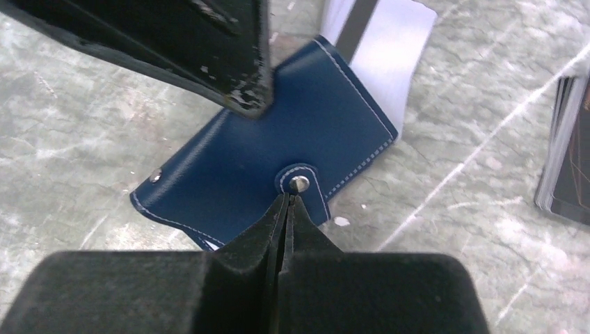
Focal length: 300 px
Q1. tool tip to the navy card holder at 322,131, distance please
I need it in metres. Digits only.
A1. 0.040

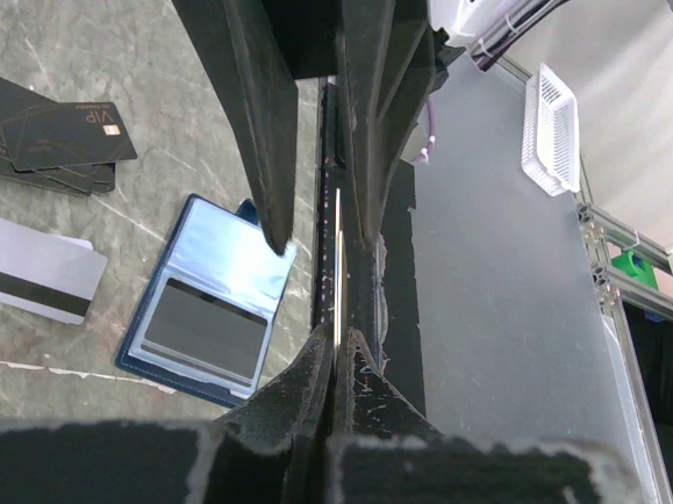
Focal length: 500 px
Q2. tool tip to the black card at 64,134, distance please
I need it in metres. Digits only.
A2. 0.334

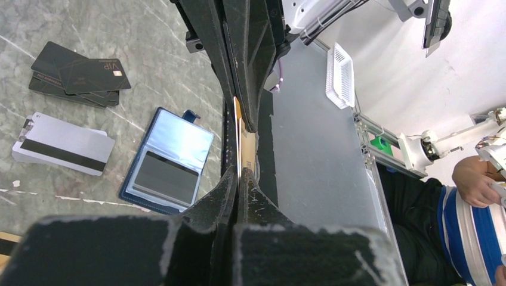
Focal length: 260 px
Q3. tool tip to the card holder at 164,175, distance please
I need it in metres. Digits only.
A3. 0.252

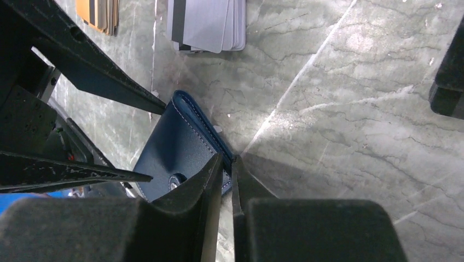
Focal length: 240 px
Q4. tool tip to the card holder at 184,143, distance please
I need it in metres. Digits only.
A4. 0.033

